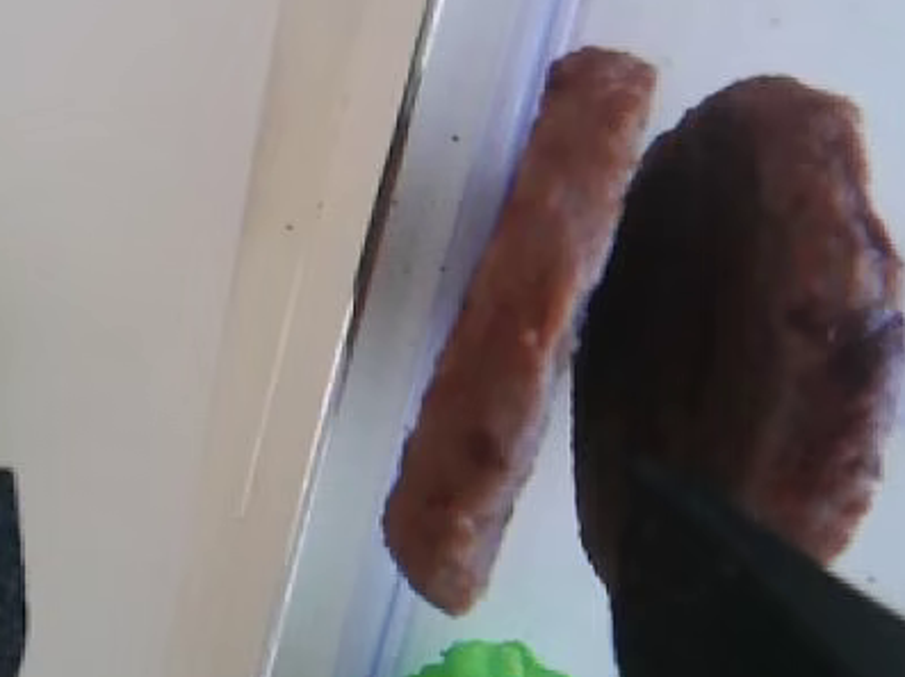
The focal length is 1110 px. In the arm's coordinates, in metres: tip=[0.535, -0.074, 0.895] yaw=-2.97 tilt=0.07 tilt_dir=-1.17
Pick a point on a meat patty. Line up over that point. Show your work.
Meat patty: pixel (470, 447)
Going straight down, the gripper lands at: (326, 270)
Offset right in the image ≈ 0.019 m
Offset up in the image ≈ 0.003 m
Image right, in the arm's axes = (cos(yaw), sin(yaw)) = (cos(-2.97), sin(-2.97)) = (-0.985, -0.171)
Image up, in the arm's axes = (-sin(yaw), cos(yaw)) = (0.171, -0.985)
Move = offset right × image right + offset up × image up = 0.019 × (-0.985, -0.171) + 0.003 × (0.171, -0.985) = (-0.018, -0.006) m
Target = tip + move = (0.535, -0.074) + (-0.018, -0.006) = (0.517, -0.080) m
Distance to move = √((-0.018)² + (-0.006)²) = 0.019 m
Already lined up (within 0.02 m)? 0.019 < 0.02, so yes
